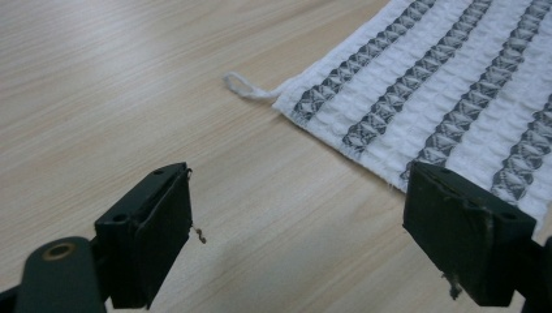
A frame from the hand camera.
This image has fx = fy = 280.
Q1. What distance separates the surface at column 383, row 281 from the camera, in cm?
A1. About 11.7 cm.

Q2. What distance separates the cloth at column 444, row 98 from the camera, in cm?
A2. About 16.6 cm.

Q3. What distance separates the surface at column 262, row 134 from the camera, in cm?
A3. About 15.6 cm.

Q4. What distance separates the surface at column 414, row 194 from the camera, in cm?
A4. About 8.9 cm.

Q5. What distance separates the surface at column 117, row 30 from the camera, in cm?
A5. About 20.8 cm.

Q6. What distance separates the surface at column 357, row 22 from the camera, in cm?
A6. About 20.7 cm.

